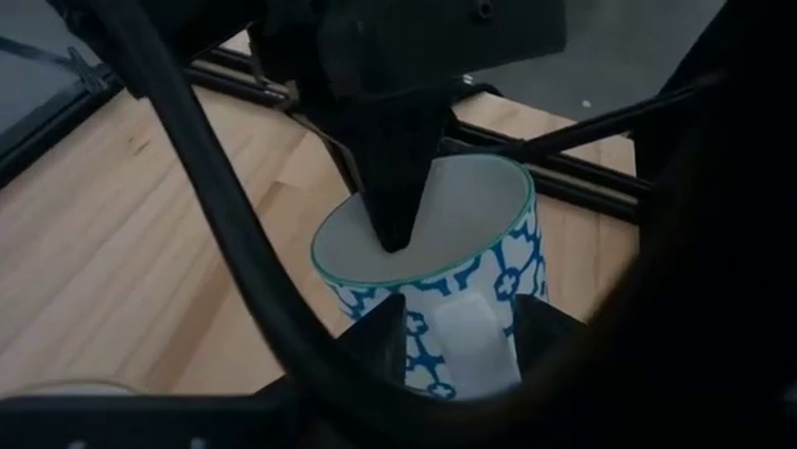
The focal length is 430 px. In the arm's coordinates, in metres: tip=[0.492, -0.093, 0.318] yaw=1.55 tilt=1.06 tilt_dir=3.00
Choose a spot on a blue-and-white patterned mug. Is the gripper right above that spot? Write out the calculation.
Blue-and-white patterned mug: at (501, 266)
Spot straight below the gripper: below the picture
Offset right in the picture ~ 0.019 m
Offset up in the picture ~ 0.032 m
Picture right, in the arm's axes = (cos(yaw), sin(yaw)) = (cos(1.55), sin(1.55)) = (0.021, 1.000)
Picture up, in the arm's axes = (-sin(yaw), cos(yaw)) = (-1.000, 0.021)
Move = offset right * picture right + offset up * picture up = 0.019 * (0.021, 1.000) + 0.032 * (-1.000, 0.021) = (-0.032, 0.020) m
New position = tip + move = (0.492, -0.093) + (-0.032, 0.020) = (0.460, -0.073) m
Length of the move = sqrt((-0.032)**2 + 0.020**2) = 0.038 m
Lined up (within 0.02 m)? 0.038 >= 0.02, so no
